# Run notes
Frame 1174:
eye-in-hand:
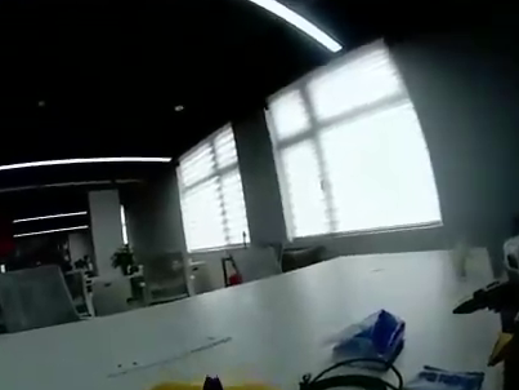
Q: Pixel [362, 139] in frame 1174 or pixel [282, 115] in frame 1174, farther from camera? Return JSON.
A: {"estimate": "pixel [282, 115] in frame 1174"}
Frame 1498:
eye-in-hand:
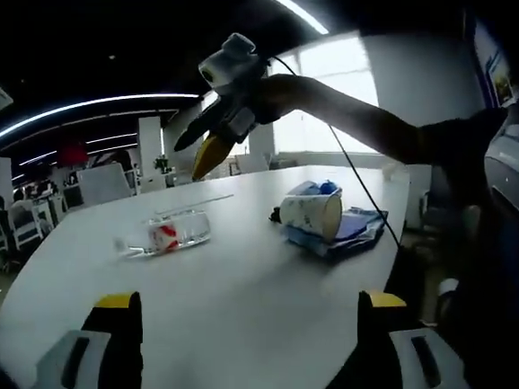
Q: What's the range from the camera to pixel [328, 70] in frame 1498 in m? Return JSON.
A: {"estimate_m": 2.2}
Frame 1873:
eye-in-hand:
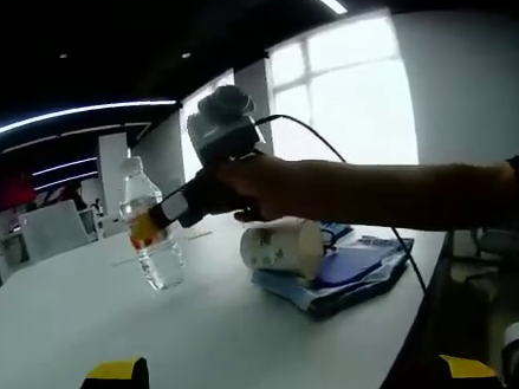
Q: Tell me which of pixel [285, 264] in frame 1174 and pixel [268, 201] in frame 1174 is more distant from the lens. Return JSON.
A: {"estimate": "pixel [268, 201] in frame 1174"}
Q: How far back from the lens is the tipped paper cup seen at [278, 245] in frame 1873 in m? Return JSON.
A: {"estimate_m": 0.3}
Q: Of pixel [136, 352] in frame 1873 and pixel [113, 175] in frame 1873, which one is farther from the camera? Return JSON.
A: {"estimate": "pixel [113, 175] in frame 1873"}
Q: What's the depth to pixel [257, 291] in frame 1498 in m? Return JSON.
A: {"estimate_m": 0.2}
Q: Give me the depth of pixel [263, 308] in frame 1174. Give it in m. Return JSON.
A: {"estimate_m": 0.8}
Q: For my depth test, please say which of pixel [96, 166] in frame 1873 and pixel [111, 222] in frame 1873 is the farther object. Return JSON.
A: {"estimate": "pixel [96, 166] in frame 1873"}
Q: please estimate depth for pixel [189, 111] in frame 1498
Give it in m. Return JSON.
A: {"estimate_m": 5.1}
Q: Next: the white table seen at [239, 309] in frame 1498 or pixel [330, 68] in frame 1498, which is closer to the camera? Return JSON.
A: {"estimate": "white table seen at [239, 309] in frame 1498"}
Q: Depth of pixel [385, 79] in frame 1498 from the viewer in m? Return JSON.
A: {"estimate_m": 1.7}
